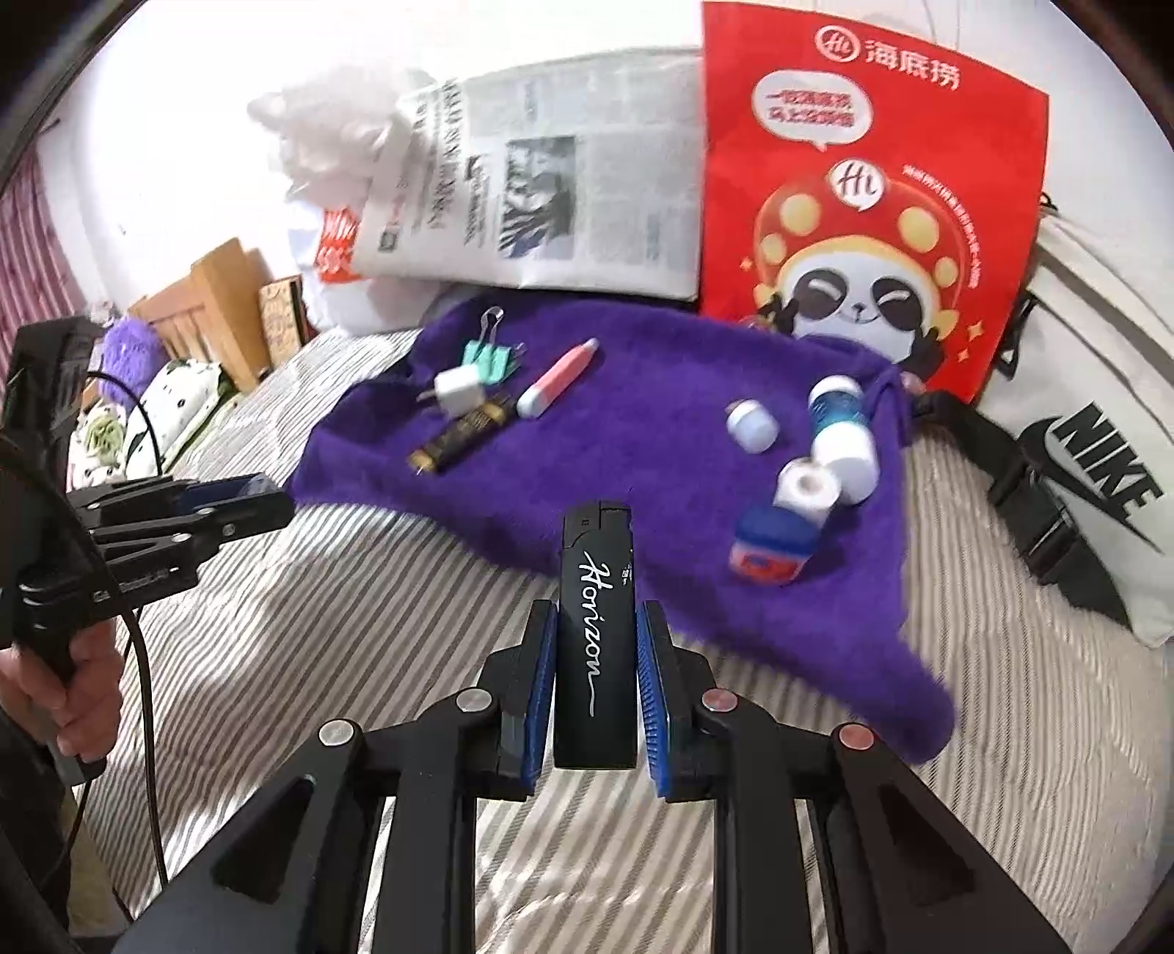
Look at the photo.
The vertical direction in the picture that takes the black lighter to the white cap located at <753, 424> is up.
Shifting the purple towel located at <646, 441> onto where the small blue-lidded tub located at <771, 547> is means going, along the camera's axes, 4 cm right, 5 cm down and 9 cm back.
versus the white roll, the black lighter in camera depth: closer
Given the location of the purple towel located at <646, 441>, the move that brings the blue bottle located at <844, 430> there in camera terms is 10 cm left, 0 cm down and 5 cm forward.
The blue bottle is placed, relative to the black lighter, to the right in this shot.
